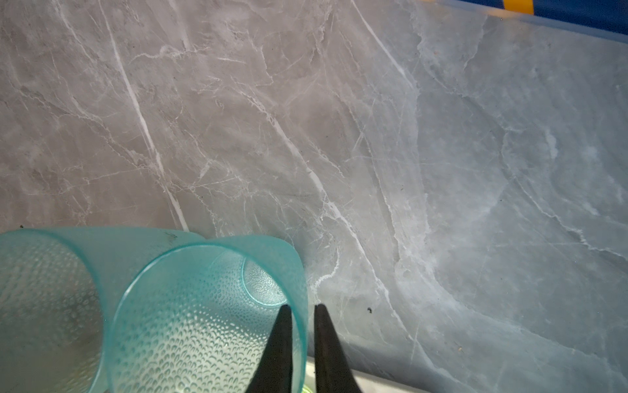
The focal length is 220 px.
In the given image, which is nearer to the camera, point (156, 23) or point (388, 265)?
point (388, 265)

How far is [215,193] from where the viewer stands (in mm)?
208

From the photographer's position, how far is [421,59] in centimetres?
20.4

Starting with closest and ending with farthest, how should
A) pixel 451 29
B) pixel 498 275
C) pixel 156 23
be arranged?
pixel 498 275
pixel 451 29
pixel 156 23

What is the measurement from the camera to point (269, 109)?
0.211m

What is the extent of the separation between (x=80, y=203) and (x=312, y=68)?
0.846 ft

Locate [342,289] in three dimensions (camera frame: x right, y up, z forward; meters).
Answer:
(0.032, -0.081, 0.192)

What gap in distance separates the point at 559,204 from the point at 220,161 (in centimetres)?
29.7

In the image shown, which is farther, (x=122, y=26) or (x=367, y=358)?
(x=122, y=26)

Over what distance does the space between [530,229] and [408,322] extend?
0.413ft

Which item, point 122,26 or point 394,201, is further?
point 122,26

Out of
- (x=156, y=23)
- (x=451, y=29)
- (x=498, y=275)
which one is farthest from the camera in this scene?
(x=156, y=23)

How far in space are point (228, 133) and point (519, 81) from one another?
0.877 ft

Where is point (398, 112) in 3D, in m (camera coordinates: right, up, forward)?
(0.084, 0.066, 0.201)

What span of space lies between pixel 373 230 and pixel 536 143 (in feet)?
0.514

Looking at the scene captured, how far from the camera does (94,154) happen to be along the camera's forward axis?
0.220m

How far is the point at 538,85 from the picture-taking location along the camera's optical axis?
0.636ft

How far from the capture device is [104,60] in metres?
0.228

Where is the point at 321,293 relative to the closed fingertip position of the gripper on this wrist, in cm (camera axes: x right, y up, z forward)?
(1.4, -3.5, 9.9)

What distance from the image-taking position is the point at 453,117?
0.646 ft

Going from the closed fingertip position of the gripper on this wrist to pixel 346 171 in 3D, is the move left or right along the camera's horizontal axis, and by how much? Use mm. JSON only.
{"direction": "right", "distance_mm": 37}

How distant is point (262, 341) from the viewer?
139mm

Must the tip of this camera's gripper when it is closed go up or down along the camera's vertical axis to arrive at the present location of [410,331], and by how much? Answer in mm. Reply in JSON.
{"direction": "down", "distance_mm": 61}

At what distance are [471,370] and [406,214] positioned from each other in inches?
5.01

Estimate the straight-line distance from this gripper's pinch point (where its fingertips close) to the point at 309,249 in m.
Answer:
0.103

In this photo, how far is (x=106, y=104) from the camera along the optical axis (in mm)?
224

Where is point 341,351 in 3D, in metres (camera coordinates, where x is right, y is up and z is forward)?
(0.011, -0.048, 0.069)
